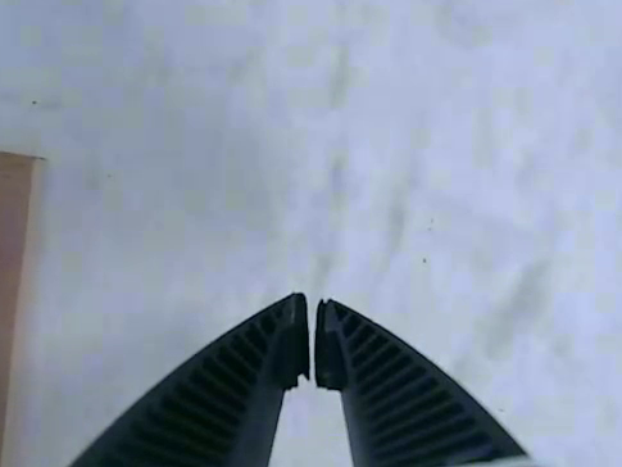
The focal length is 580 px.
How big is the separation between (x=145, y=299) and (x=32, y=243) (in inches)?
1.32

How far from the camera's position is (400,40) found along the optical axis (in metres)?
0.17

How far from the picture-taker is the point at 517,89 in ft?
0.54

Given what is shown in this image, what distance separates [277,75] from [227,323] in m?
0.07

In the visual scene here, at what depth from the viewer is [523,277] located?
16.8cm

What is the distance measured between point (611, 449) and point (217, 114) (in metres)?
0.15

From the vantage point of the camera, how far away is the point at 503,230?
0.17m

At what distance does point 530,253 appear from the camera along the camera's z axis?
0.17m

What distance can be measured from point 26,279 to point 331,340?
9.5 cm

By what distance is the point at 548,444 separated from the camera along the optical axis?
0.17 meters

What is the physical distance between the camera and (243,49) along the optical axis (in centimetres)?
16.5

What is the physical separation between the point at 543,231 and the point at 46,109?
0.476ft

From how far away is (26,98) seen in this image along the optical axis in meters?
0.16

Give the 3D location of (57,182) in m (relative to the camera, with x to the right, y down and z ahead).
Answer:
(-0.070, -0.014, 0.166)

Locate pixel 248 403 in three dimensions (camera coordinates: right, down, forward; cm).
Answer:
(-1.0, 2.8, 9.8)

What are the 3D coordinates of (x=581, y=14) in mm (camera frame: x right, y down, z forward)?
(79, -64, 165)

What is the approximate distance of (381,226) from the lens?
167mm

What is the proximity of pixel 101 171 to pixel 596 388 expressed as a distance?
0.16m
